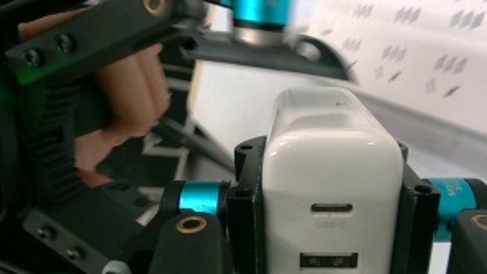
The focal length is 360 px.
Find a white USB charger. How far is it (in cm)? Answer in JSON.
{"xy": [332, 219], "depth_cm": 8.0}
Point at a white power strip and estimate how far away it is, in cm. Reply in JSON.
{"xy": [458, 53], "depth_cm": 19.6}
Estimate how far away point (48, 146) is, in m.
0.119
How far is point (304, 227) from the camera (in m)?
0.081
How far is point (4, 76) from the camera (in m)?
0.106
